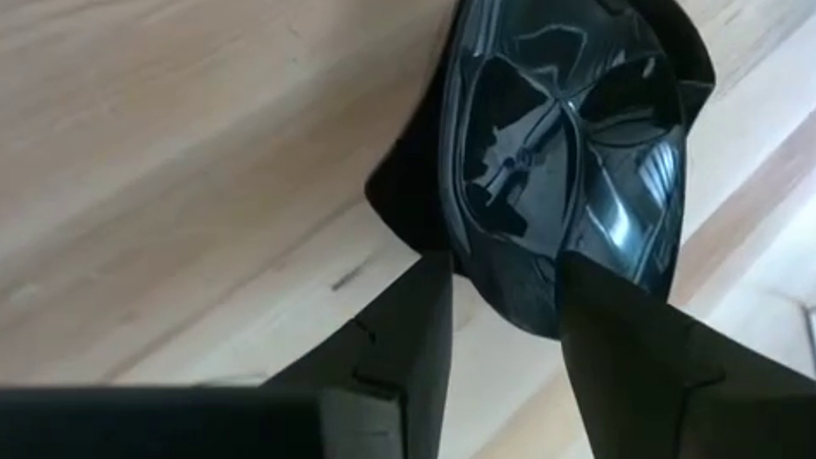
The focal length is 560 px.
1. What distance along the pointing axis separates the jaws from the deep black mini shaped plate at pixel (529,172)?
I'd say 1.5 centimetres.
